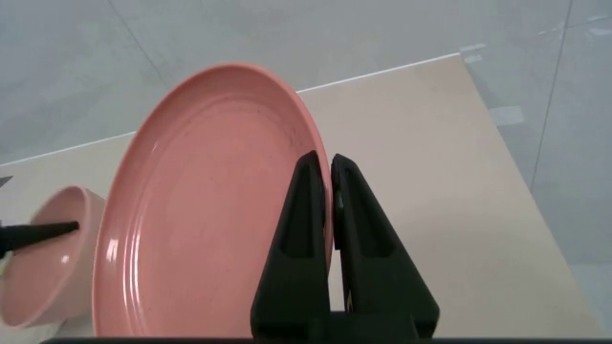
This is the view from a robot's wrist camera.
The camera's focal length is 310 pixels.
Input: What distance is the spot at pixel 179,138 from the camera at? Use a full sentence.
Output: The spot at pixel 179,138 is at a depth of 18 cm.
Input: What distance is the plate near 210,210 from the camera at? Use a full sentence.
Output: The plate near 210,210 is at a depth of 17 cm.
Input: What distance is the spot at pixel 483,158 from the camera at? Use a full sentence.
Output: The spot at pixel 483,158 is at a depth of 38 cm.
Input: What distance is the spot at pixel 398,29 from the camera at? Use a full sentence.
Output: The spot at pixel 398,29 is at a depth of 55 cm.
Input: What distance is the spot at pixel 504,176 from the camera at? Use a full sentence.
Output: The spot at pixel 504,176 is at a depth of 35 cm.
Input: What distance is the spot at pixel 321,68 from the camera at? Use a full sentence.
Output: The spot at pixel 321,68 is at a depth of 63 cm.
